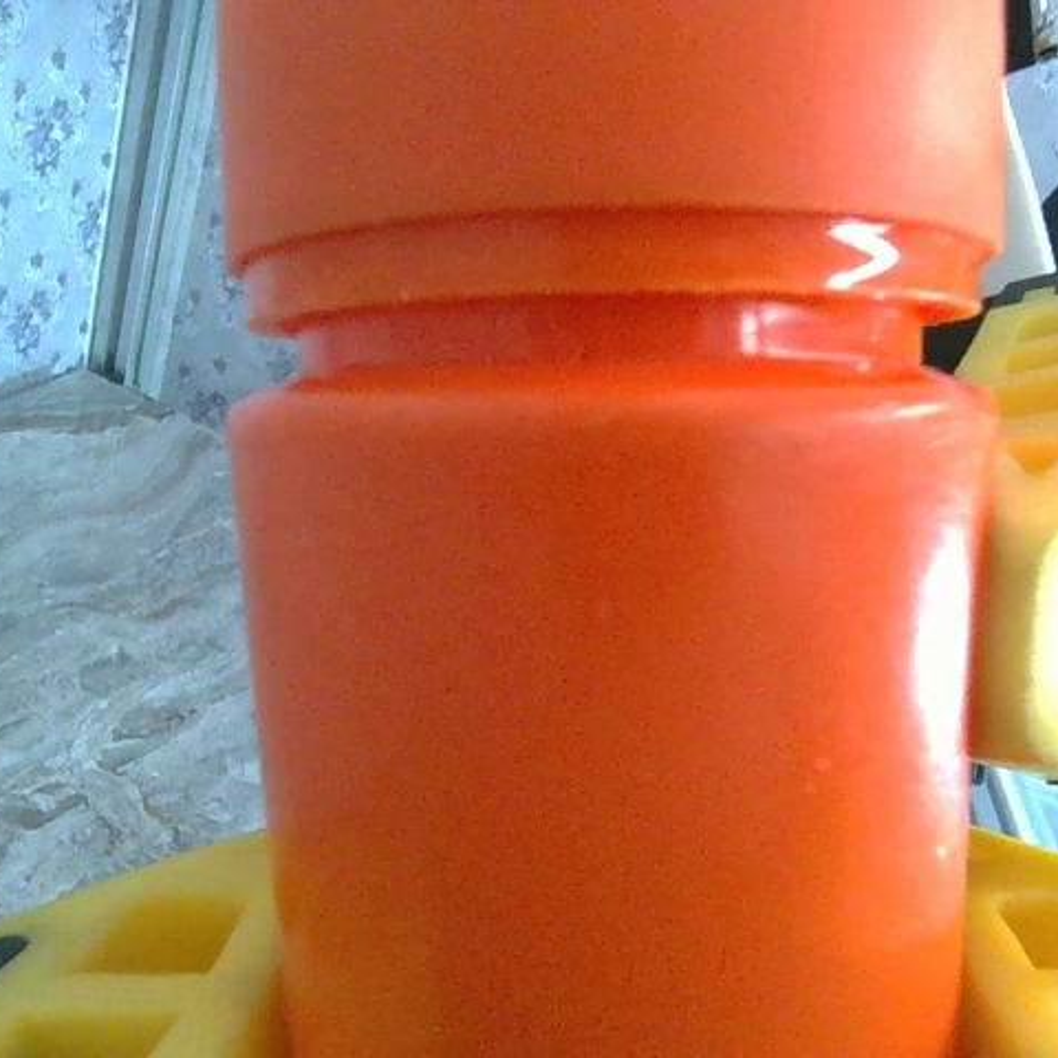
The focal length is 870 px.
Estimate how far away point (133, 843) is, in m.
0.364
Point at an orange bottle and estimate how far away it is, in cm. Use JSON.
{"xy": [613, 483], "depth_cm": 4.3}
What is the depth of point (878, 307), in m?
0.051
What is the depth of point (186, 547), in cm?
52.8
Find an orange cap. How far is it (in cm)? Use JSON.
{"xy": [413, 122], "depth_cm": 4.3}
